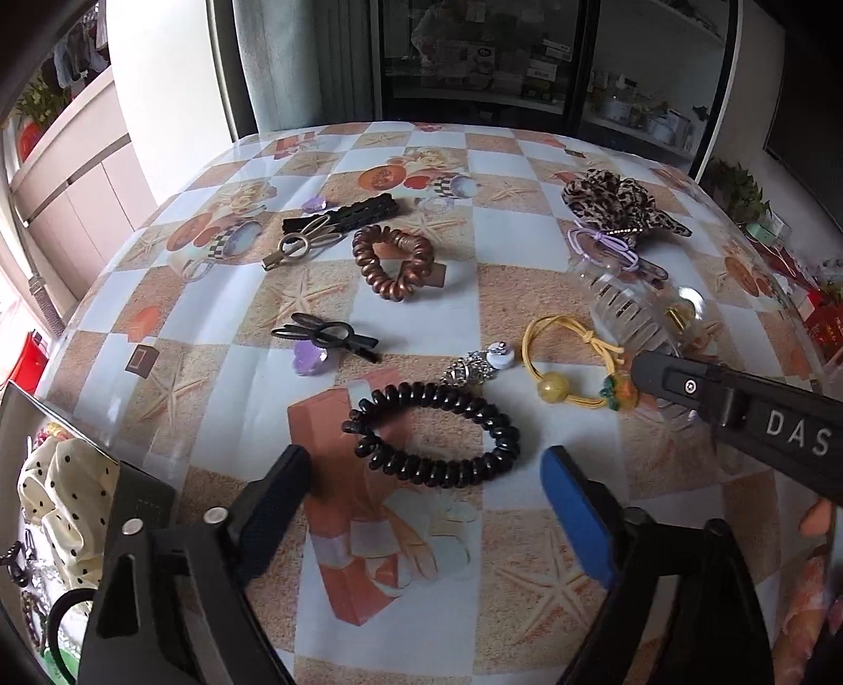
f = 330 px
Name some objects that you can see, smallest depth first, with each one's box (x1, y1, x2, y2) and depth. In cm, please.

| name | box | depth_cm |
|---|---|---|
| black spiral hair tie | [341, 382, 520, 488] | 12.3 |
| yellow beaded hair tie | [522, 315, 638, 411] | 12.5 |
| silver charm | [440, 350, 497, 387] | 14.1 |
| black hair clip | [271, 312, 380, 363] | 14.9 |
| brown spiral hair tie | [352, 224, 434, 302] | 15.1 |
| leopard print scrunchie | [562, 169, 691, 248] | 16.8 |
| purple hair tie | [567, 222, 639, 272] | 18.9 |

